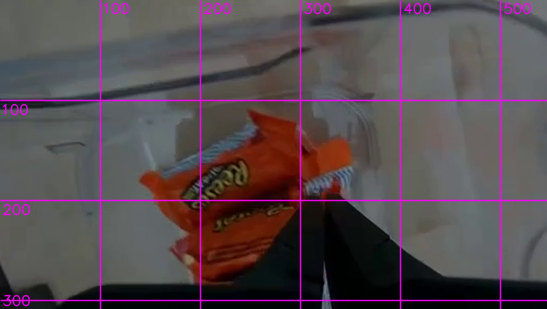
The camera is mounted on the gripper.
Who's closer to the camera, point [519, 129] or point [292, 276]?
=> point [292, 276]
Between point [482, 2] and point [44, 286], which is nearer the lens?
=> point [482, 2]
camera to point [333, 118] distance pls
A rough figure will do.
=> 16 cm
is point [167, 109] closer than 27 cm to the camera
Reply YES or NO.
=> YES
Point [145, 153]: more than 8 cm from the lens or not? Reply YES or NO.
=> YES
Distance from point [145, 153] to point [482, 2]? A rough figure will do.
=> 17 cm
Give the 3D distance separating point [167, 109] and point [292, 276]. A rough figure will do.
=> 12 cm
